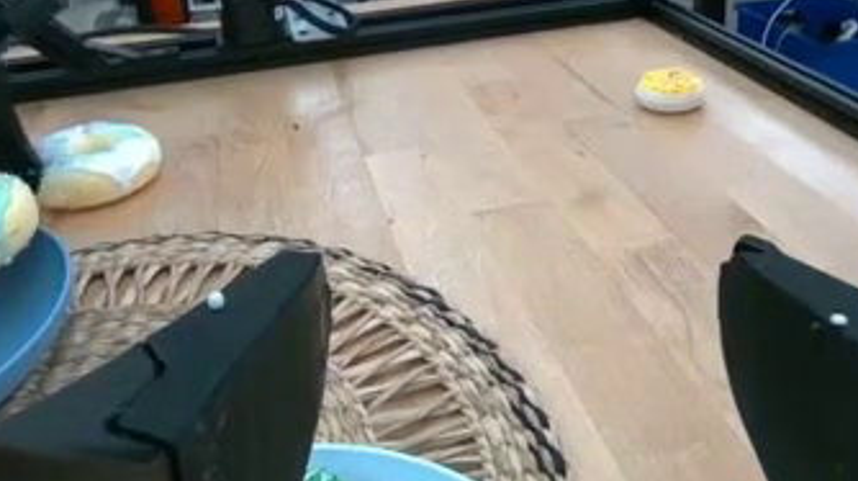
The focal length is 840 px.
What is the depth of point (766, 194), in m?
0.47
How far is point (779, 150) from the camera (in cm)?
52.0
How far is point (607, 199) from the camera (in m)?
0.48
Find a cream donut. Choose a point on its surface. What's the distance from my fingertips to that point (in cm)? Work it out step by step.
Where the fingertips would meet: pixel (528, 273), depth ≈ 10.9 cm
Cream donut: pixel (98, 158), depth ≈ 51.8 cm
Ahead = object depth − fingertip depth = 51.8 − 10.9 = 40.9 cm
Right of the fingertips ≈ -22.8 cm
Down from the fingertips ≈ -0.2 cm
Total distance = √(ahead² + right² + down²) = √(40.9² + (-22.8)² + (-0.2)²) = 46.8 cm
